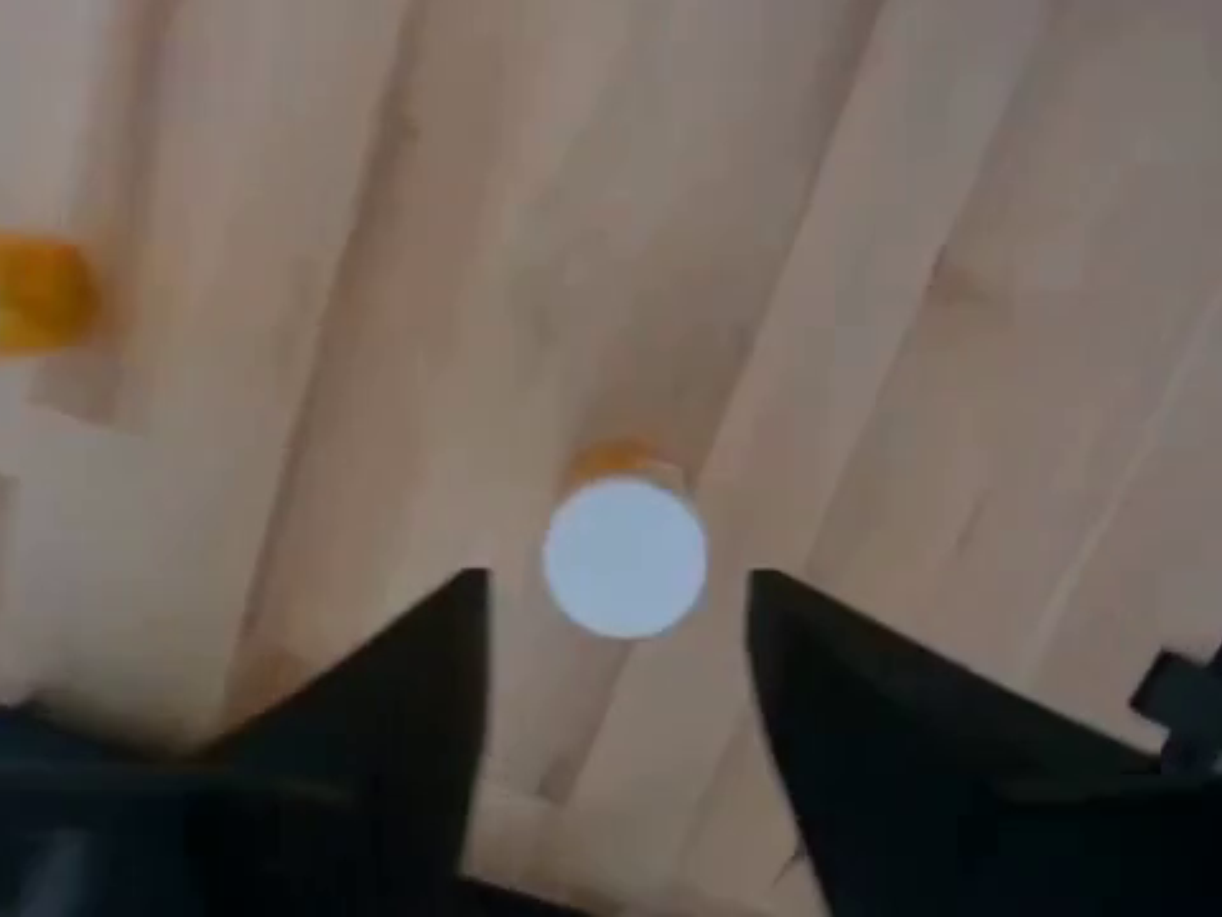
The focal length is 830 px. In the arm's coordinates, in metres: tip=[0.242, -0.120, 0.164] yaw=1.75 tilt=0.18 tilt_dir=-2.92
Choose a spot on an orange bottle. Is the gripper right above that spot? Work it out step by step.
Orange bottle: at (625, 546)
Where the gripper would land: (597, 459)
Gap right in the image ~ 0.007 m
Gap up in the image ~ -0.022 m
Image right, in the arm's axes = (cos(yaw), sin(yaw)) = (cos(1.75), sin(1.75)) = (-0.178, 0.984)
Image up, in the arm's axes = (-sin(yaw), cos(yaw)) = (-0.984, -0.178)
Move = gap right * image right + gap up * image up = 0.007 * (-0.178, 0.984) + (-0.022) * (-0.984, -0.178) = (0.020, 0.011) m
Goal = tip + move = (0.242, -0.120) + (0.020, 0.011) = (0.262, -0.109) m
Length of the move = sqrt(0.020**2 + 0.011**2) = 0.023 m
Lined up (within 0.02 m)? 0.023 >= 0.02, so no
